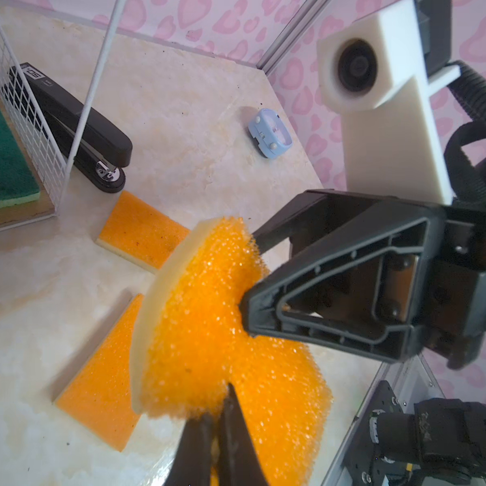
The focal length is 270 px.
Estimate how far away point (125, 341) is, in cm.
27.0
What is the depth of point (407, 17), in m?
0.101
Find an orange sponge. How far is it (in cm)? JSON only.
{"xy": [141, 235], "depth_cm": 31.9}
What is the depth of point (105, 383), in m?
0.249
